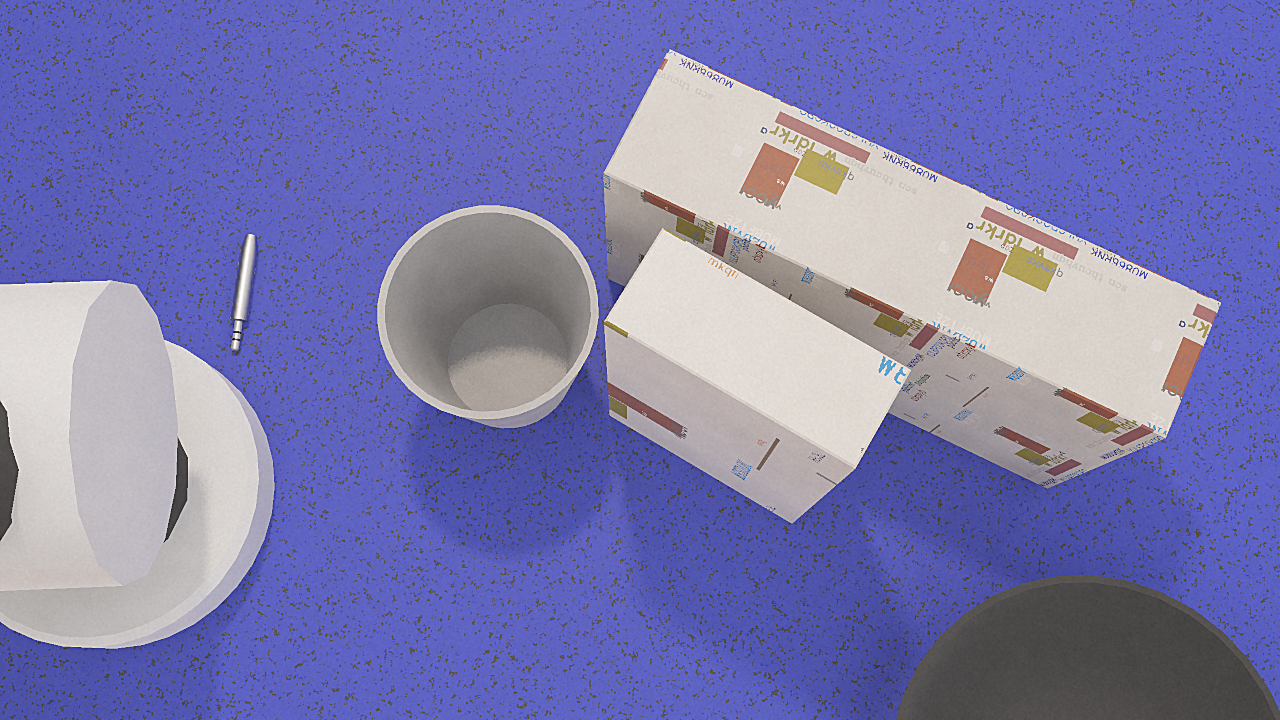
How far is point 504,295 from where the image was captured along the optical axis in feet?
2.053

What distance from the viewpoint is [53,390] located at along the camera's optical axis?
0.420m

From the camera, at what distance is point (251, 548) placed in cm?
59.7

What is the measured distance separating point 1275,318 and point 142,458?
501 millimetres

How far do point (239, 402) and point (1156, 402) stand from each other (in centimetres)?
37.4

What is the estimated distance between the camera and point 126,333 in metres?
0.469

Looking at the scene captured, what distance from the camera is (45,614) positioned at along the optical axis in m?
0.571

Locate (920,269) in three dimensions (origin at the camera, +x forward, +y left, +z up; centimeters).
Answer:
(49.7, -10.2, 3.3)

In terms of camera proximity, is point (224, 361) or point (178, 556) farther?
point (224, 361)

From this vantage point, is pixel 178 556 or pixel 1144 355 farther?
pixel 178 556

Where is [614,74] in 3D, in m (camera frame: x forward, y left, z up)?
(0.665, 0.012, 0.138)

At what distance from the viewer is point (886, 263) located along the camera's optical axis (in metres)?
0.498

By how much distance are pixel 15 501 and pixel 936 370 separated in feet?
1.087

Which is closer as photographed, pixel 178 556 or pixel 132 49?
pixel 178 556

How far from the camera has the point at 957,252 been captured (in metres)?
0.499

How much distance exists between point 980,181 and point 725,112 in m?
0.195

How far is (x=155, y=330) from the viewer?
0.499 meters

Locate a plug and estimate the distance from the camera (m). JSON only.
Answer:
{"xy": [243, 286], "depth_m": 0.631}

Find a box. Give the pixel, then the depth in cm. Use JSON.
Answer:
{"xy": [742, 378], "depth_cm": 45.3}
